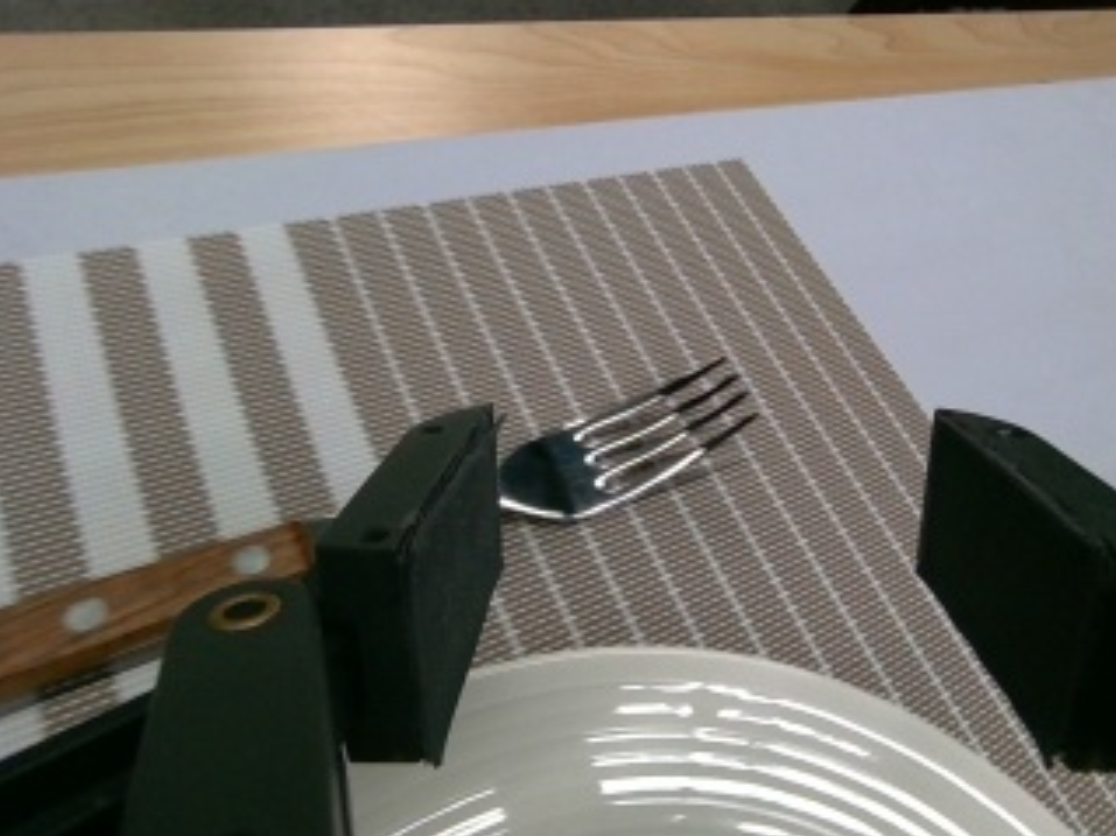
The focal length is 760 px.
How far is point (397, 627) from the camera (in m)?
0.070
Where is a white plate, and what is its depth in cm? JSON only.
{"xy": [645, 743], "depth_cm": 14.0}
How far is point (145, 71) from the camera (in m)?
0.238
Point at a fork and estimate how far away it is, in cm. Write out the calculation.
Location: (589, 466)
Endpoints: (608, 411), (643, 491)
Apparent size = sqrt((643 - 608)**2 + (491 - 411)**2) = 87 px
Actual size ~ 2.2 cm
Distance = focal length * actual size / apparent size = 760 * 2.2 / 87 = 19.2 cm
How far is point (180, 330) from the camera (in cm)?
17.4
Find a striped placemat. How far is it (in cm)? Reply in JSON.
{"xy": [166, 390], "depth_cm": 16.6}
